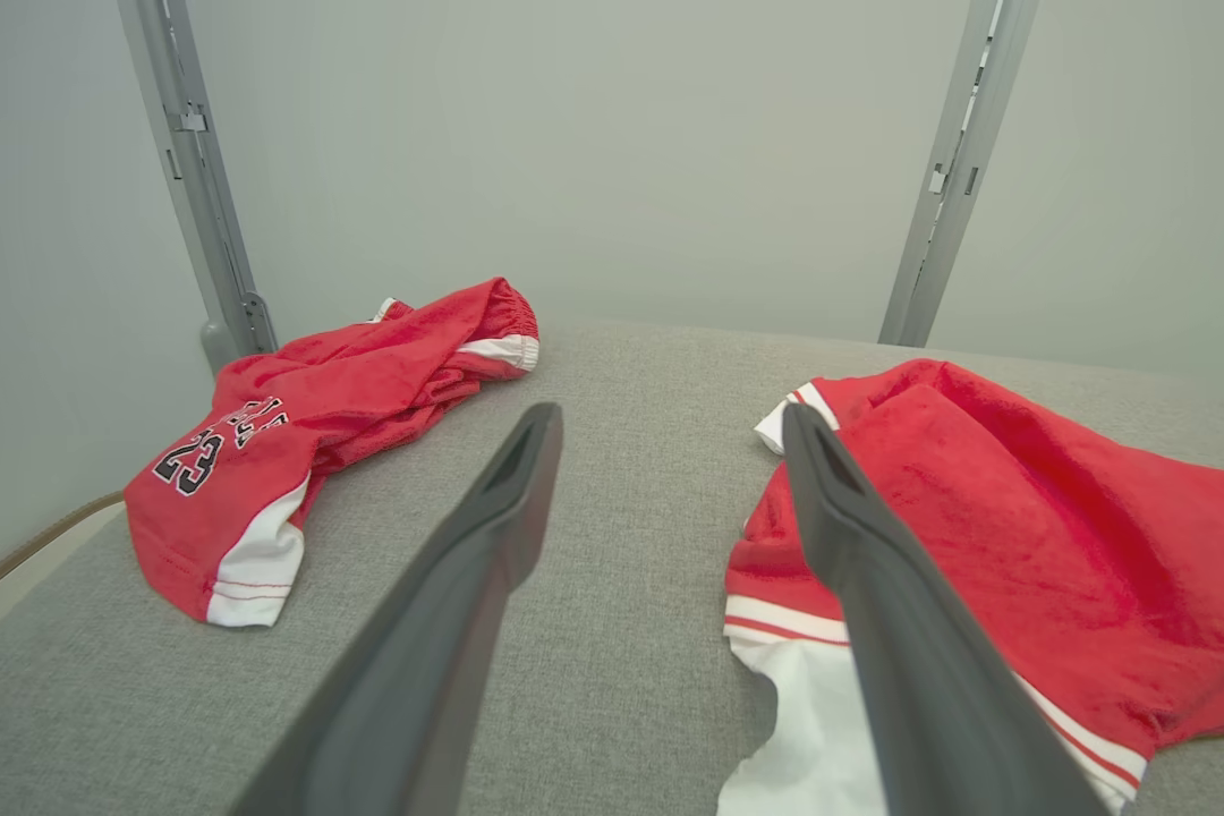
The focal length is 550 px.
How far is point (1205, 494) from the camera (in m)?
0.28
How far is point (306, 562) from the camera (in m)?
0.25
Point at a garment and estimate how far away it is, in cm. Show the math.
Location: (326, 400)
Opposite edges: (154, 588), (455, 293)
Span in the image = sqrt((455 - 154)^2 + (588 - 293)^2) = 421 px
Physical span: about 23.1 cm
Distance = focal length * physical span / span in the image = 550 * 23.1 / 421 = 30.2 cm
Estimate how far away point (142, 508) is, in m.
0.26
